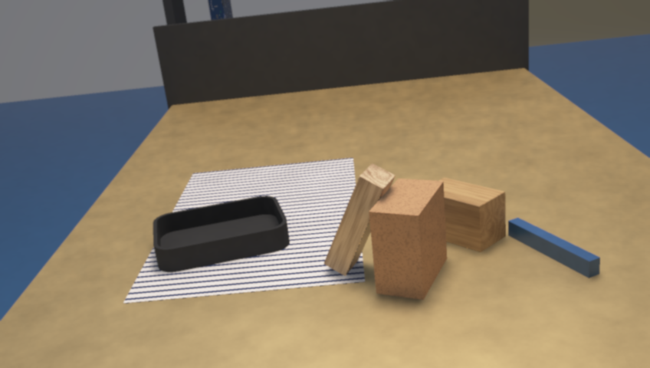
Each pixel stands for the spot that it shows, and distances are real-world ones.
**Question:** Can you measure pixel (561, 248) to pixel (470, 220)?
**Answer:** 11.3 centimetres

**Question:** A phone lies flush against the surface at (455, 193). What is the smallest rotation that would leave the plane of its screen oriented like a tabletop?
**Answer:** 0 deg

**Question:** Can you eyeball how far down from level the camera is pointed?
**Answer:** 21 deg

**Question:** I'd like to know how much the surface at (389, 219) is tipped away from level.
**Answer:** 90 deg

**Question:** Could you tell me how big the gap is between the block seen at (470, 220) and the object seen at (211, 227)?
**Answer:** 17.9 centimetres

